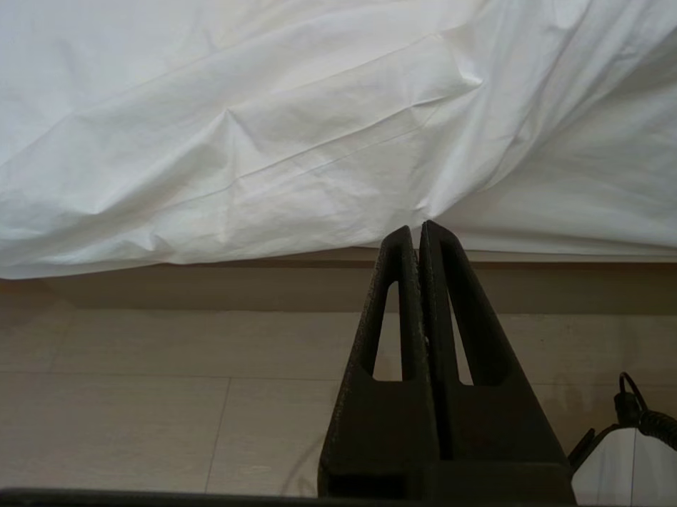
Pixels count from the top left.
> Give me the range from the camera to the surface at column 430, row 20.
The distance from the camera to the surface at column 430, row 20 comes out to 0.323 meters.
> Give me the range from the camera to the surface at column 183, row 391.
The distance from the camera to the surface at column 183, row 391 comes out to 0.840 meters.
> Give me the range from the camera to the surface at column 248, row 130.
The distance from the camera to the surface at column 248, row 130 comes out to 0.349 meters.
